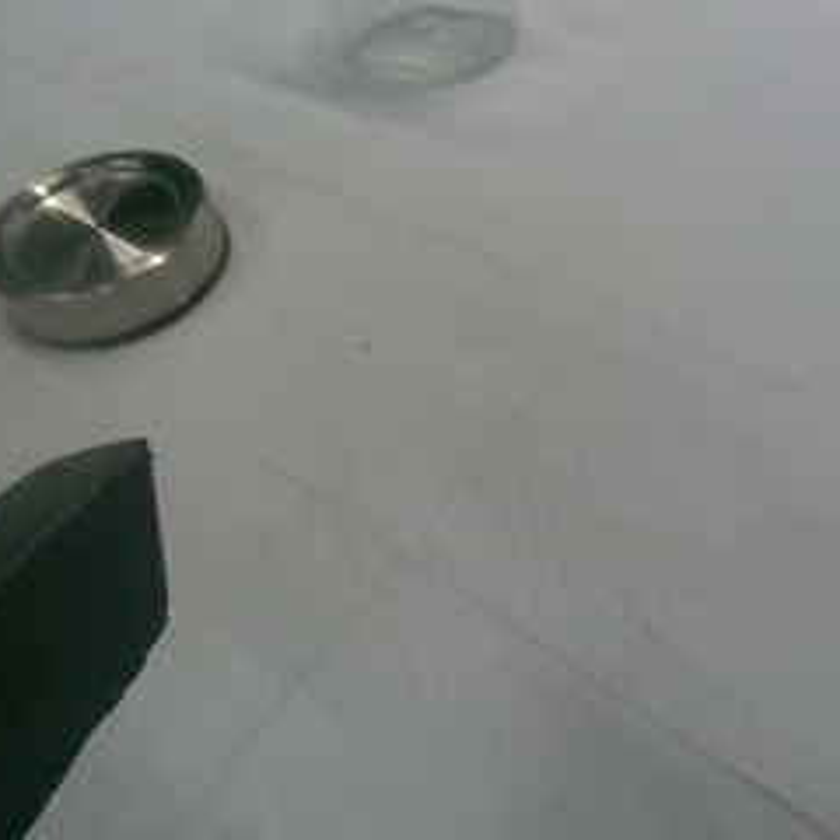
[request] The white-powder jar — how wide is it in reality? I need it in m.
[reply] There isn't a white-powder jar in this view.
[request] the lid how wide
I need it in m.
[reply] Looks like 0.065 m.
